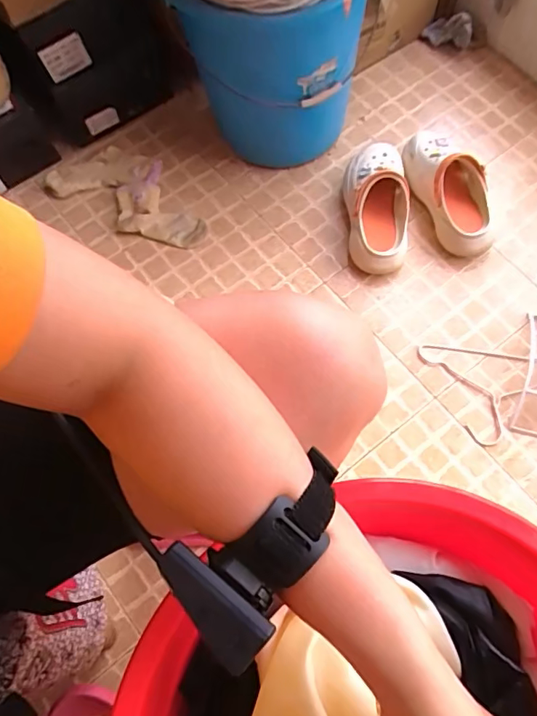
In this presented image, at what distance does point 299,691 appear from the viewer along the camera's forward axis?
0.309 meters

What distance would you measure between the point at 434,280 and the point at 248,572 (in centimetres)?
81.1

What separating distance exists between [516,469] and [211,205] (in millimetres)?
774

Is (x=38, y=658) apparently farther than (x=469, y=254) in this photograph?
No

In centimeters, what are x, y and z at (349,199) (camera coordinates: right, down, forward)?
(16.0, -29.6, 97.2)

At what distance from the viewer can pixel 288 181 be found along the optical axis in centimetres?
105.8

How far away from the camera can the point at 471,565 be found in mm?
408

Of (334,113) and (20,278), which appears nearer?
(20,278)

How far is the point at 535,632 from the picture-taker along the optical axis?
15.12 inches

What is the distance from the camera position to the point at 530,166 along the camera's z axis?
1.029 m

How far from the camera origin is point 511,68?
3.736ft

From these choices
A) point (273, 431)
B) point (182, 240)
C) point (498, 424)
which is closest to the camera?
point (273, 431)

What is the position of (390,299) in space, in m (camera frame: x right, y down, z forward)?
(0.234, -0.107, 0.936)

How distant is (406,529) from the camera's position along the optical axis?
1.384ft

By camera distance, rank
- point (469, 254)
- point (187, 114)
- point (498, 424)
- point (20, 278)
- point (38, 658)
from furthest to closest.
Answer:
1. point (187, 114)
2. point (469, 254)
3. point (498, 424)
4. point (38, 658)
5. point (20, 278)

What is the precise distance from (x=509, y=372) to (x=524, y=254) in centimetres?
26.1

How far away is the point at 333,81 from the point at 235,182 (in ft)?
0.888

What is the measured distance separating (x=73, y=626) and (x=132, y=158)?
35.09 inches

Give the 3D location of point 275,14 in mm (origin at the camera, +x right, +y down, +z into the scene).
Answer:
(17, -487, 776)

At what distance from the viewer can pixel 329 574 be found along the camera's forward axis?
23.8 centimetres

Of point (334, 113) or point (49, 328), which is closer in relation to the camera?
point (49, 328)

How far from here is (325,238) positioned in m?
1.016

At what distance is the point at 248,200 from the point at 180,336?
0.839 m
